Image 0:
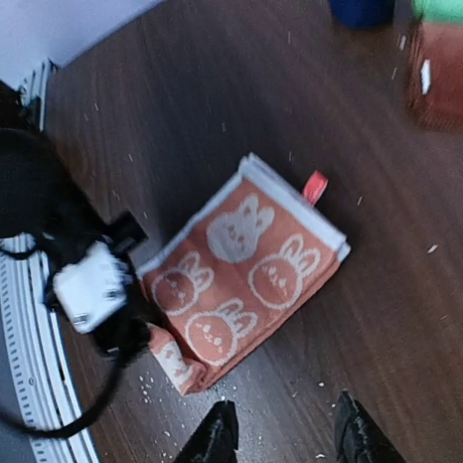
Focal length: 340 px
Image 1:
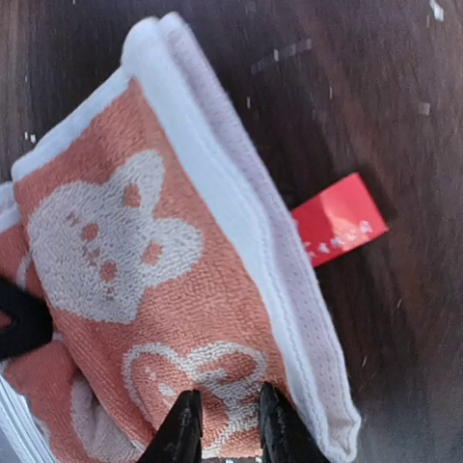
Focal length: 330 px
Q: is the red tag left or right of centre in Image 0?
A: right
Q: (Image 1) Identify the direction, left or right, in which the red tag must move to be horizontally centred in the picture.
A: left
